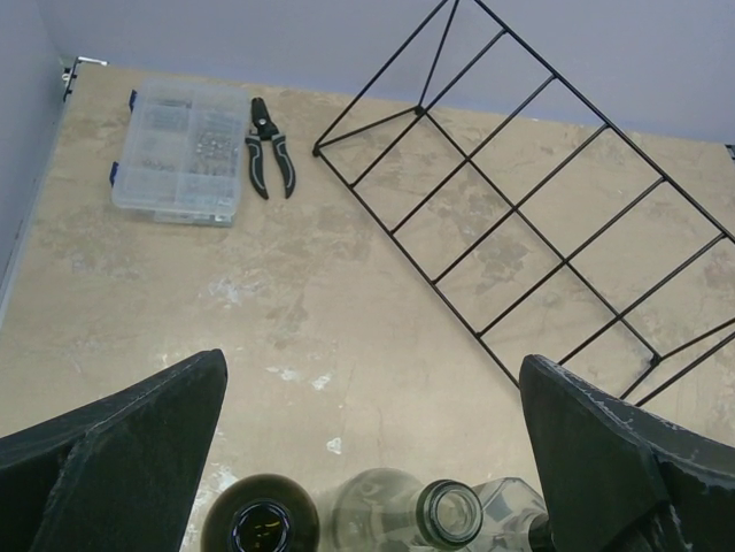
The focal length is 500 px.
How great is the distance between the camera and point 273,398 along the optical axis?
1.761ft

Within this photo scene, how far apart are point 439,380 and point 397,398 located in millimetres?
56

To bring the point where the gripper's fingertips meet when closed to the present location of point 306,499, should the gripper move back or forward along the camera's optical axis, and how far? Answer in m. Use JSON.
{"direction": "forward", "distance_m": 0.173}

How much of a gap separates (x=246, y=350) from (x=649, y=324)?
545 millimetres

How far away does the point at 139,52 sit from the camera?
70.8 cm

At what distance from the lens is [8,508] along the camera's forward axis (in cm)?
6.7

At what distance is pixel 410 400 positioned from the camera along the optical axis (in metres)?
0.563

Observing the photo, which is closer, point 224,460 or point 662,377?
point 224,460

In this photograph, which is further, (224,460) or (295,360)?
(295,360)

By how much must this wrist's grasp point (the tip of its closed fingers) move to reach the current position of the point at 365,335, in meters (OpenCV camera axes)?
(-0.003, 0.045, 0.441)

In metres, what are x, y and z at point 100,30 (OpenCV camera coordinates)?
(-0.357, -0.328, 0.680)

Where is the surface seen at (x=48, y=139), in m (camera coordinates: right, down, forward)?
(-0.398, -0.170, 0.639)

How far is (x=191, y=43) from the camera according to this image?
0.699 m

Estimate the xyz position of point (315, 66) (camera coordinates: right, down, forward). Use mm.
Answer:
(-77, -310, 739)

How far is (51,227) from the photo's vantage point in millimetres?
582

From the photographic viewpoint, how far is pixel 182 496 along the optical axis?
120 millimetres

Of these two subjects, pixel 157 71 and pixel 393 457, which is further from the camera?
pixel 157 71

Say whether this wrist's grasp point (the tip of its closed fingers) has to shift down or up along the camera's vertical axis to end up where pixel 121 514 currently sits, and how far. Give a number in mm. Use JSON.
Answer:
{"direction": "down", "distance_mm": 19}

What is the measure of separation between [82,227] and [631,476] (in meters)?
0.638

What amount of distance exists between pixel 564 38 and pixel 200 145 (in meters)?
0.540

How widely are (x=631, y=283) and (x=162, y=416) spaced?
0.734m

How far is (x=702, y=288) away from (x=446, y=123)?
47.1 cm

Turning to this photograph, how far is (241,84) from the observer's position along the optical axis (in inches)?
29.37

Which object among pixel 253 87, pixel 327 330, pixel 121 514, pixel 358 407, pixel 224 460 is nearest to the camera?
pixel 121 514

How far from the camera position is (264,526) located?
0.225m

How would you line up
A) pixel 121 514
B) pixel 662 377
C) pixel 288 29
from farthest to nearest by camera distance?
pixel 288 29 > pixel 662 377 > pixel 121 514

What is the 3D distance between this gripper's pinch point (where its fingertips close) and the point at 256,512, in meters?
0.125
